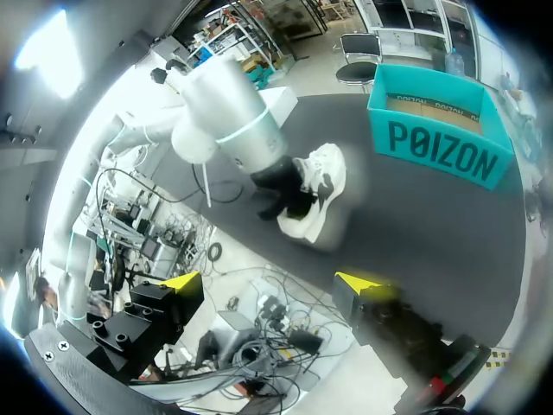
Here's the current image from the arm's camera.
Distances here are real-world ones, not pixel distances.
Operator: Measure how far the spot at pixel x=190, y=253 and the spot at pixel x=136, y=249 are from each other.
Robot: 73 cm
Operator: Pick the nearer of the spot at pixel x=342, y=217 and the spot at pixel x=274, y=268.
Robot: the spot at pixel x=342, y=217
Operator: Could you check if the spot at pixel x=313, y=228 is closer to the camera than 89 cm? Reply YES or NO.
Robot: YES
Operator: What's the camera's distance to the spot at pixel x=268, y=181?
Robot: 32 cm
